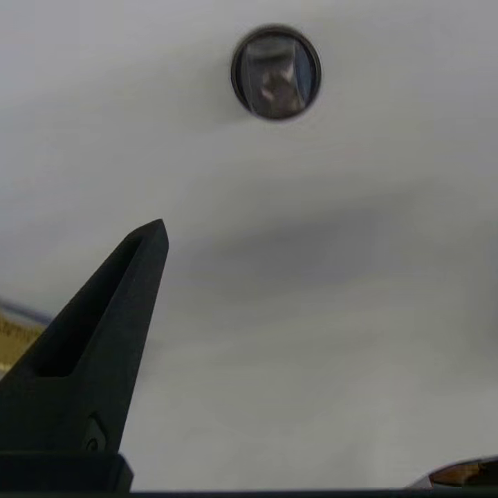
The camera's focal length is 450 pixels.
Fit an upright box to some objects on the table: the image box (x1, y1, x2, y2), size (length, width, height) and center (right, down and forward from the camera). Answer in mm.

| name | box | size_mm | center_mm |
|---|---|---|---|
| round black metal object | [231, 25, 322, 120] | [33, 29, 28] | [10, -64, 162] |

